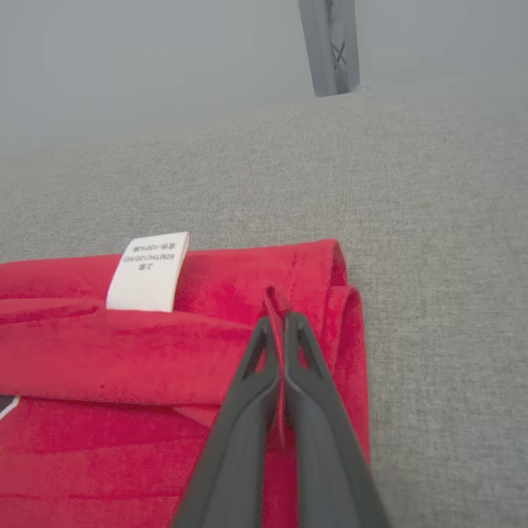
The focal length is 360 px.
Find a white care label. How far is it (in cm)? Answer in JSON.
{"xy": [143, 284], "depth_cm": 13.1}
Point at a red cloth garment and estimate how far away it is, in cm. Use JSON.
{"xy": [39, 397], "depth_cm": 13.9}
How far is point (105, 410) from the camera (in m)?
0.130
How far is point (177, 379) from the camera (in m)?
0.120
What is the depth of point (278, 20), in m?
0.493
